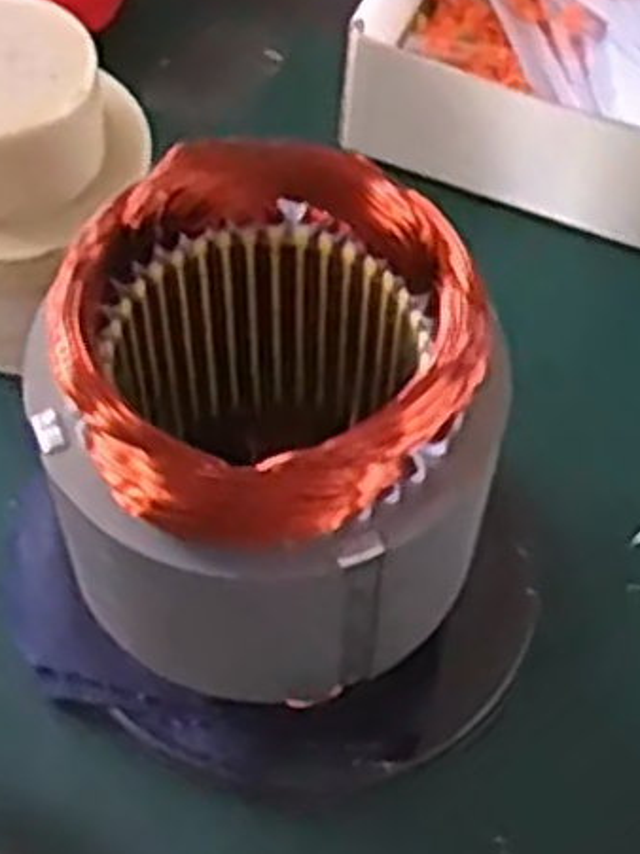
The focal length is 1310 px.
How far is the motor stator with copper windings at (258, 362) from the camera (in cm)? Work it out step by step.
Endpoints: (265, 141), (265, 705)
Physical span ≈ 19.2 cm
Span in the image = 705 - 141 = 564 px
Depth = focal length × physical span / span in the image = 1310 × 19.2 / 564 = 44.6 cm
